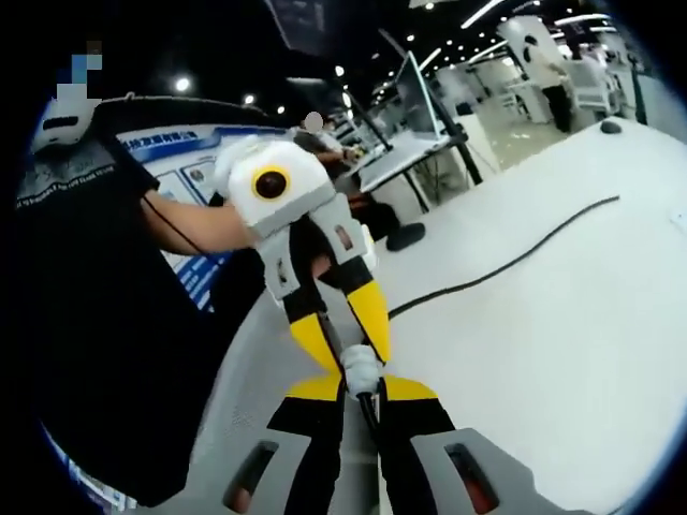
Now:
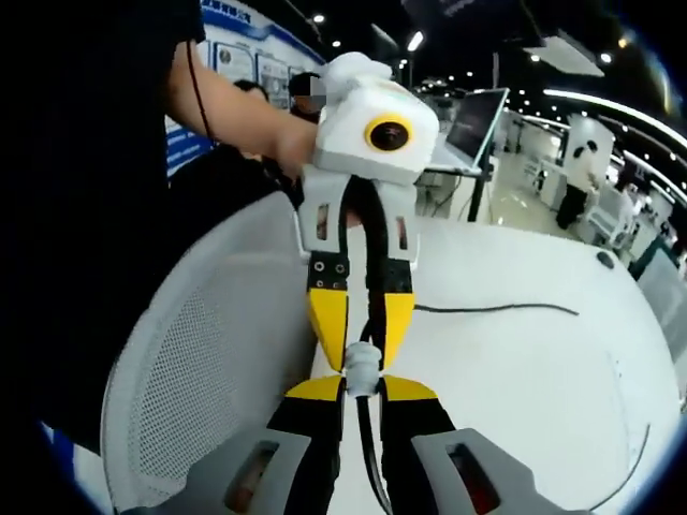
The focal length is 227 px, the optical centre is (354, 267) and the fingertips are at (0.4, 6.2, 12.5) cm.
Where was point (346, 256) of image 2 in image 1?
[311, 285]
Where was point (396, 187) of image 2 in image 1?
[322, 207]
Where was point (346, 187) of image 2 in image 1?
[289, 235]
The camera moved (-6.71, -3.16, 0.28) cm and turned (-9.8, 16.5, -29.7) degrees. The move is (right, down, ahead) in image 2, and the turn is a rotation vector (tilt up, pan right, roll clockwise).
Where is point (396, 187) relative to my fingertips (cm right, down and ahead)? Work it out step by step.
Same point in image 1: (322, 207)
Lens distortion: small
With the camera's turn undone = (322, 207) rotated by (9.8, -16.5, 29.7) degrees = (300, 132)
Shift in x = 300 - 396 = -96 px
Pixels from centre = 300 - 354 = -54 px
Depth = (focal length * move right - pixels from centre * move ahead) / shift = (227 * (-6.71) - (-54) * 0.28) / (-96) = (-1523.17 - (-15.12)) / (-96) = -1508.05 / (-96) = 15.7 cm
Right of the camera ~ 3.1 cm
Down from the camera ~ -5.8 cm
From the fingertips = (right, down, depth) - fingertips = (3.1, -5.8, 15.7) - (0.4, 6.2, 12.5) = (2.7, -12.0, 3.2) cm
Between the fingers? no
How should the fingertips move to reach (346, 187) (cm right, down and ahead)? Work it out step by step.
Same point in image 1: (289, 235)
Lens distortion: small
With the camera's turn undone = (289, 235) rotated by (9.8, -16.5, 29.7) degrees = (248, 136)
Shift in x = 248 - 346 = -98 px
Pixels from centre = 248 - 354 = -106 px
Depth = (focal length * move right - pixels from centre * move ahead) / shift = (227 * (-6.71) - (-106) * 0.28) / (-98) = (-1523.17 - (-29.68)) / (-98) = -1493.49 / (-98) = 15.2 cm
Right of the camera ~ -0.5 cm
Down from the camera ~ -5.6 cm
From the fingertips = (right, down, depth) - fingertips = (-0.5, -5.6, 15.2) - (0.4, 6.2, 12.5) = (-0.9, -11.8, 2.7) cm
Between the fingers? no
